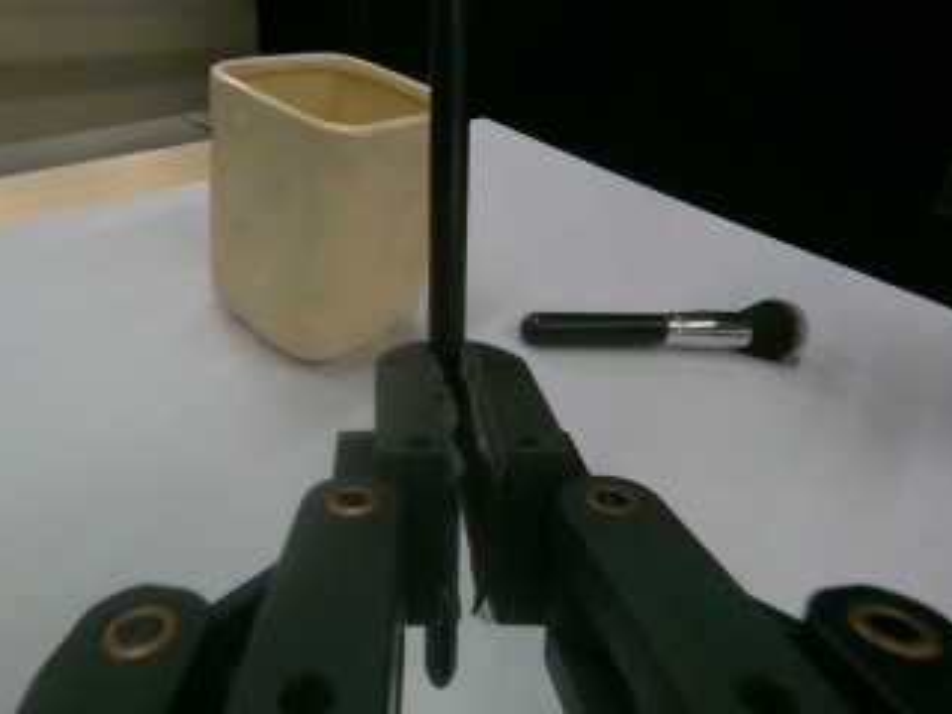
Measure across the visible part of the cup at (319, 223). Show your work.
Actual size ≈ 13.6 cm
Endpoints: (319, 55), (319, 361)
Apparent size = 361 − 55 = 306 px
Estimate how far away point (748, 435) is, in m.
0.30
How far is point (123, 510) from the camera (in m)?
0.21
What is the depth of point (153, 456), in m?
0.23
